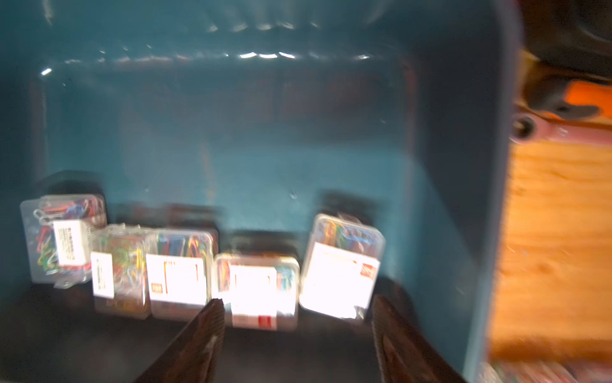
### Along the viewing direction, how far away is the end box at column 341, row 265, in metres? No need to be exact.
0.16 m

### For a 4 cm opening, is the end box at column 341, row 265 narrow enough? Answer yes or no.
No

